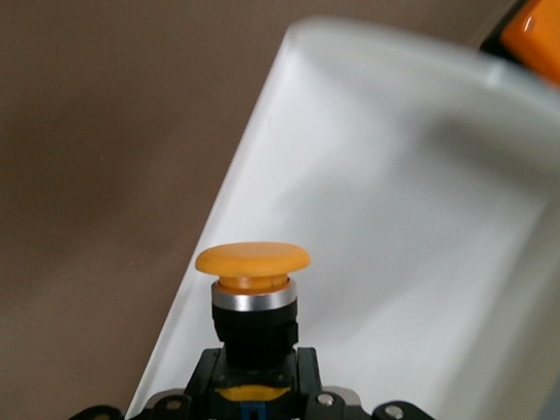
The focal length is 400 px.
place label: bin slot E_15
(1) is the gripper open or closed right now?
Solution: can't tell, since no pair of jaws is clearly visible.
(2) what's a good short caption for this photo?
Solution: orange-topped black device over a white tray
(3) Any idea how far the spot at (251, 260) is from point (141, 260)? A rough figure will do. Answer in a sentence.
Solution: That's roughly 31 centimeters.
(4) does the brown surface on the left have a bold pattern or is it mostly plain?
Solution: it's mostly plain, with some soft shadows.
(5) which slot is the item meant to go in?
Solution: slot E_15
